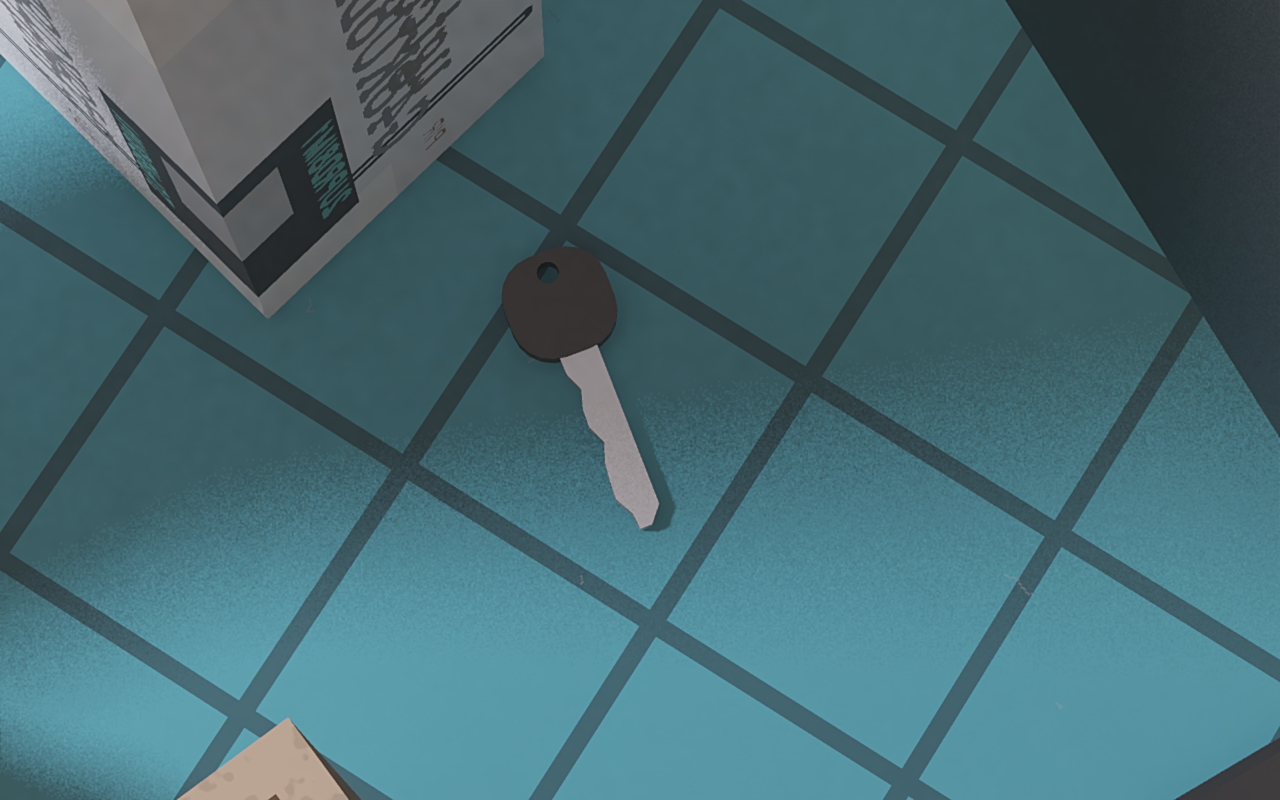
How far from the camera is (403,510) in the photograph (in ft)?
1.87

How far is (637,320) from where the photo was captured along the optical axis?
0.58 m

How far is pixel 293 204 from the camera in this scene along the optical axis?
1.743 ft

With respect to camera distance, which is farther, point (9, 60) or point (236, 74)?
point (9, 60)

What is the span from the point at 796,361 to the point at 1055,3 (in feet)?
0.40

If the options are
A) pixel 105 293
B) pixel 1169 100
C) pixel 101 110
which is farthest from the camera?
pixel 105 293

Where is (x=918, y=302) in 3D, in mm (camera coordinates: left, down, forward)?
(-50, -18, 578)

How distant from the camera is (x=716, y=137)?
1.915 ft

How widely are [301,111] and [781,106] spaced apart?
119 mm

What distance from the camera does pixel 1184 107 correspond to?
0.44 m

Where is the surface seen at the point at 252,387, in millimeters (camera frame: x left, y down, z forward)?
(69, -2, 573)

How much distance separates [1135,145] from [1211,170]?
0.090 feet

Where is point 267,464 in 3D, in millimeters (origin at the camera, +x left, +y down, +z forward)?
(66, 11, 570)

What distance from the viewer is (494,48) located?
0.56 metres

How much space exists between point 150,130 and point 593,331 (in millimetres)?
109

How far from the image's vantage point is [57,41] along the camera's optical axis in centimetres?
49.7

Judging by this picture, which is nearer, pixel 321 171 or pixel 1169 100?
pixel 1169 100

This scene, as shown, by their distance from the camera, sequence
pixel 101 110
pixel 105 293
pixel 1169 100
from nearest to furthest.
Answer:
pixel 1169 100 < pixel 101 110 < pixel 105 293

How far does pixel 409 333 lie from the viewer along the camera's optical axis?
575 millimetres

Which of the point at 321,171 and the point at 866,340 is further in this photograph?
the point at 866,340

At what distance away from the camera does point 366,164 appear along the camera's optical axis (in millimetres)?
548

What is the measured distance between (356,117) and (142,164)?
1.65 inches

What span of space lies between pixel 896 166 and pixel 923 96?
0.047 feet
